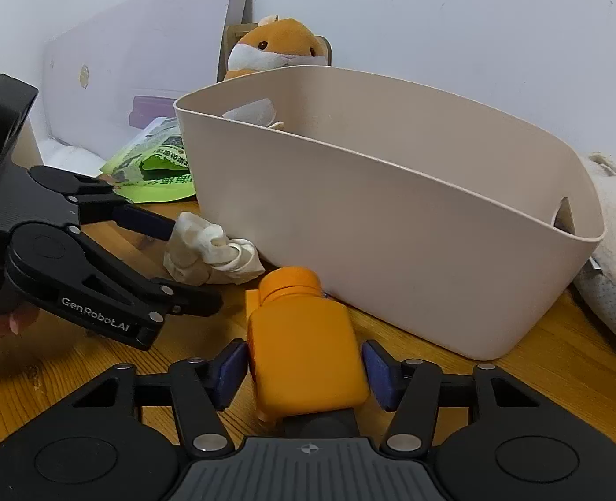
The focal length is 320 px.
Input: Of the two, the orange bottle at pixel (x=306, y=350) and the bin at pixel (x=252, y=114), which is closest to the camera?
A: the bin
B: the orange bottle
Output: B
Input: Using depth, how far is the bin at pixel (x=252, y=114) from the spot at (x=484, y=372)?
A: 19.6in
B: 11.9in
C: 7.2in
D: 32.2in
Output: B
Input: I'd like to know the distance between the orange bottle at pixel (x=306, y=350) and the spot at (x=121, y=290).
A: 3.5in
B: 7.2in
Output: A
